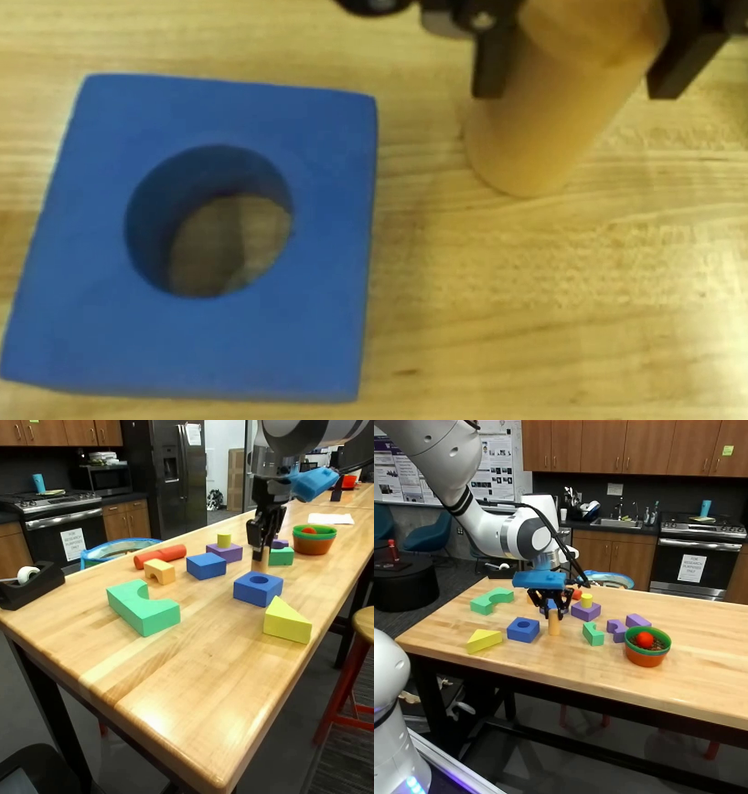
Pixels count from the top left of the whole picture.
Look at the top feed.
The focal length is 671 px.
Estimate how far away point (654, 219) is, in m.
0.21
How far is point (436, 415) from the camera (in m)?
0.18
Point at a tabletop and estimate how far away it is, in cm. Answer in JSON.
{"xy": [434, 310], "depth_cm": 19.1}
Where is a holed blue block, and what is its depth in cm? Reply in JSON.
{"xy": [201, 331], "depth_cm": 14.4}
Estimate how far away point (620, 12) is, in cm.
14.6
